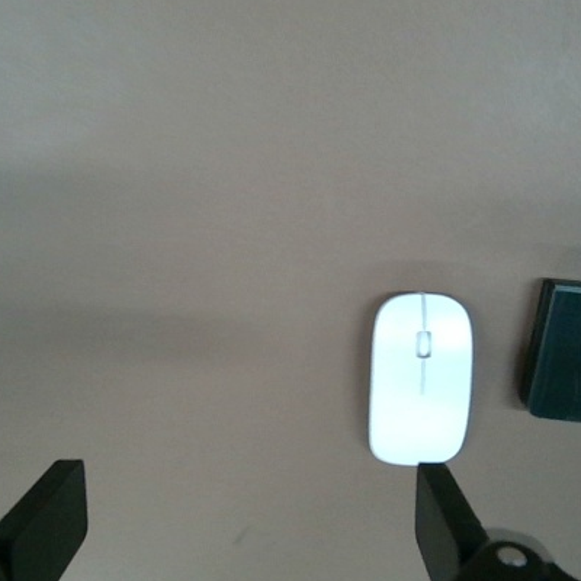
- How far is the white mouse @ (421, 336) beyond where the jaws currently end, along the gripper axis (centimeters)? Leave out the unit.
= 15.6
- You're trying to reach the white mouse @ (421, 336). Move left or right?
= right
